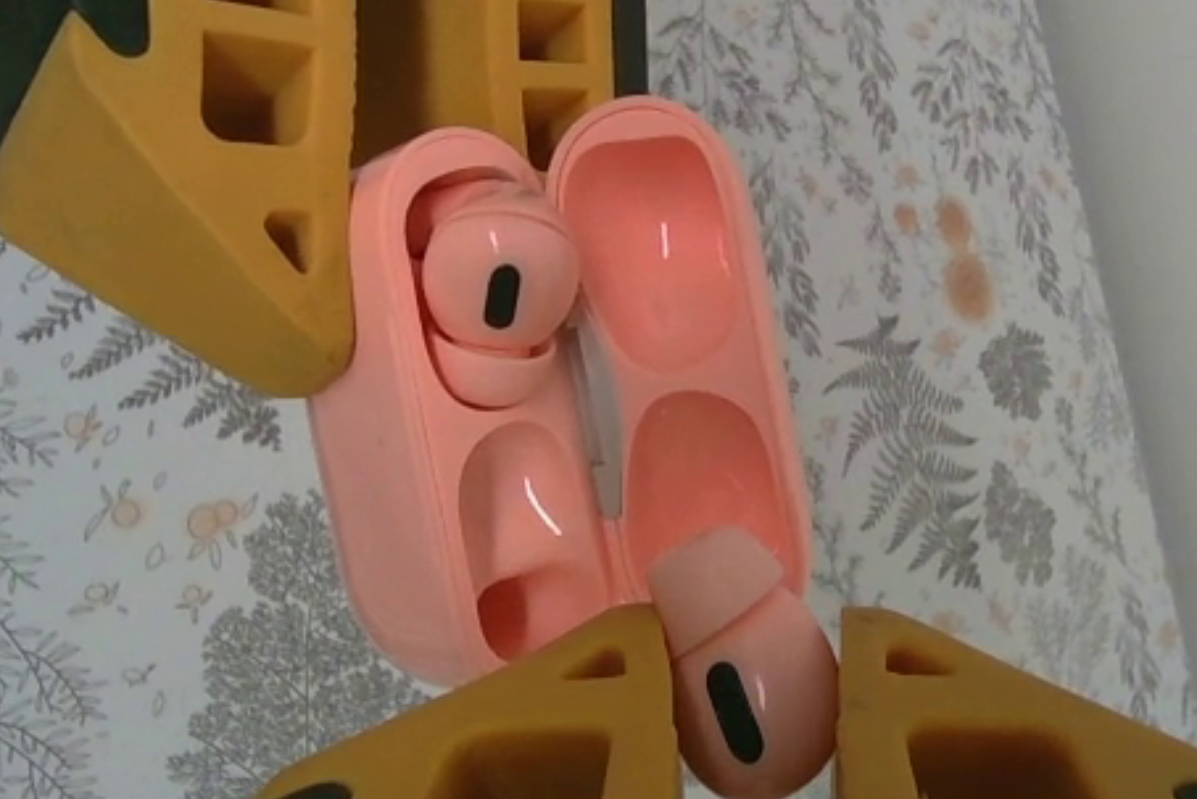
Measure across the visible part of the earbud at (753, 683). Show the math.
Actual span ≈ 2.2 cm
Edges: (724, 527), (775, 797)
Span in the image = sqrt((775 - 724)^2 + (797 - 527)^2) = 275 px
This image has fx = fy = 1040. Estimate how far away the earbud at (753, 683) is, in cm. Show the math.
Distance = focal length * actual span / span in the image = 1040 * 2.2 / 275 = 8.3 cm
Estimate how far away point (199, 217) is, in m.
0.10
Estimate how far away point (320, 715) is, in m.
0.37
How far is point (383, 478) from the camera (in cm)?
10.6
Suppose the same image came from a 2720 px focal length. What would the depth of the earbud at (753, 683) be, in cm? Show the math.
Distance = focal length * actual span / span in the image = 2720 * 2.2 / 275 = 21.8 cm
